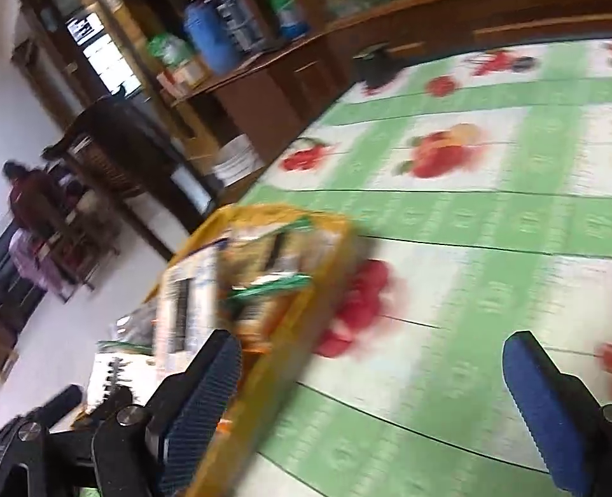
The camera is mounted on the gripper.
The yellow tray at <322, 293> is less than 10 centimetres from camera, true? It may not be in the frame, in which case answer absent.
no
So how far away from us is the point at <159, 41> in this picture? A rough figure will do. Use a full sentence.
Along the camera's viewing axis, the point at <159, 41> is 172 centimetres out.
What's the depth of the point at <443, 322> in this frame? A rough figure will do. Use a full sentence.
Measured from the camera, the point at <443, 322> is 23 centimetres away.
